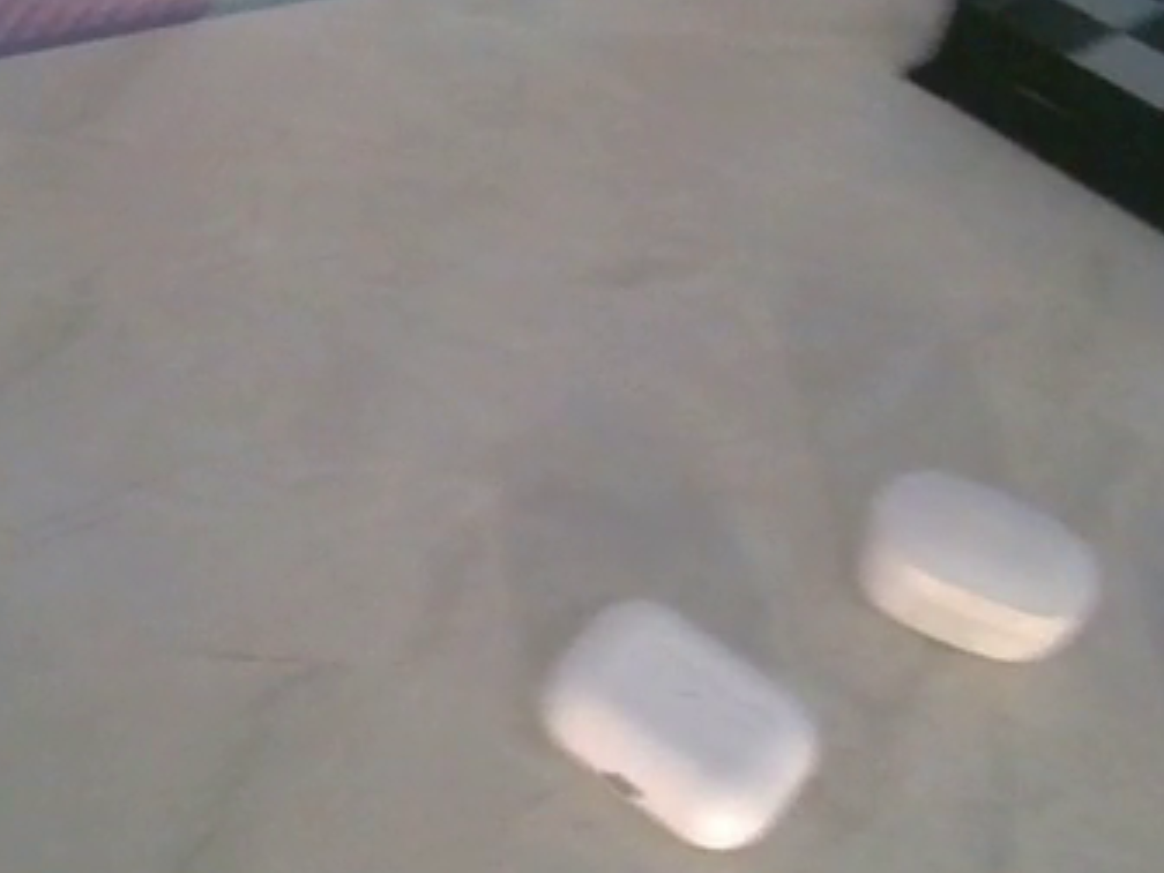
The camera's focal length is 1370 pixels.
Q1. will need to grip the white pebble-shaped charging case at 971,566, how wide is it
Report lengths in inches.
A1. about 1.6 in

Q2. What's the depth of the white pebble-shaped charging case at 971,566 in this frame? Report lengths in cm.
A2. about 33.9 cm

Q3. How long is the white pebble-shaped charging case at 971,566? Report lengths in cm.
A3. about 5.7 cm

